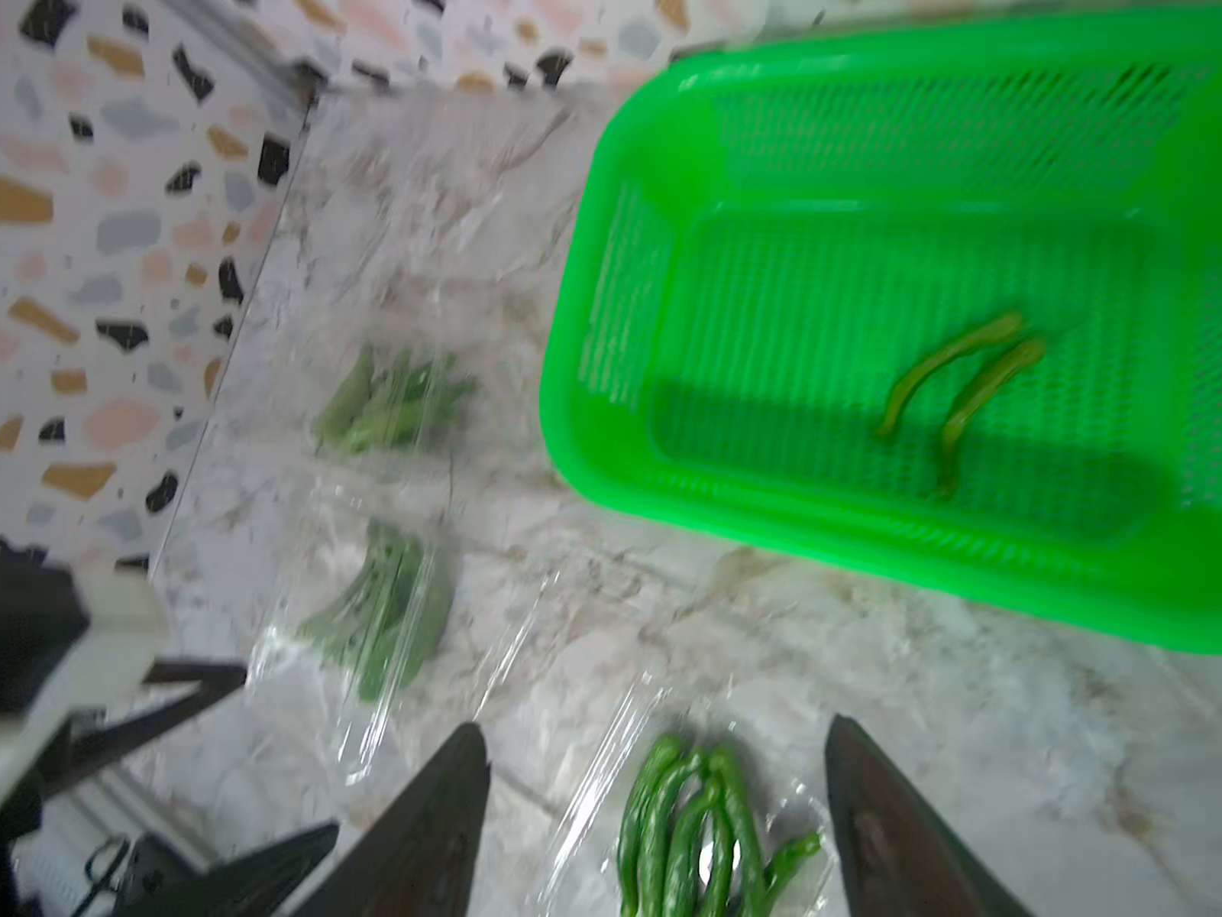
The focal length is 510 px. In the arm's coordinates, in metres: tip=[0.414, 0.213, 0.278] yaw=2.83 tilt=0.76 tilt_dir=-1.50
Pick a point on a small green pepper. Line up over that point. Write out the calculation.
Small green pepper: pixel (664, 753)
Where the gripper would land: (795, 631)
Gap right in the picture ≈ -0.083 m
Gap up in the picture ≈ -0.071 m
Picture right, in the arm's axes = (cos(yaw), sin(yaw)) = (cos(2.83), sin(2.83)) = (-0.952, 0.307)
Picture up, in the arm's axes = (-sin(yaw), cos(yaw)) = (-0.307, -0.952)
Move = gap right · picture right + gap up · picture up = -0.083 · (-0.952, 0.307) + (-0.071) · (-0.307, -0.952) = (0.101, 0.042) m
Goal = tip + move = (0.414, 0.213) + (0.101, 0.042) = (0.515, 0.255) m
Length of the move = √(0.101² + 0.042²) = 0.109 m
Lined up before the move (within 0.02 m)? 0.109 ≥ 0.02, so no
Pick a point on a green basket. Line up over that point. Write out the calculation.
Green basket: pixel (1138, 173)
Where the gripper would land: (795, 631)
Gap right in the picture ≈ 0.204 m
Gap up in the picture ≈ 0.239 m
Picture right, in the arm's axes = (cos(yaw), sin(yaw)) = (cos(2.83), sin(2.83)) = (-0.952, 0.307)
Picture up, in the arm's axes = (-sin(yaw), cos(yaw)) = (-0.307, -0.952)
Move = gap right · picture right + gap up · picture up = 0.204 · (-0.952, 0.307) + 0.239 · (-0.307, -0.952) = (-0.268, -0.165) m
Goal = tip + move = (0.414, 0.213) + (-0.268, -0.165) = (0.146, 0.048) m
Length of the move = √((-0.268)² + (-0.165)²) = 0.315 m
Lined up before the move (within 0.02 m)? 0.315 ≥ 0.02, so no
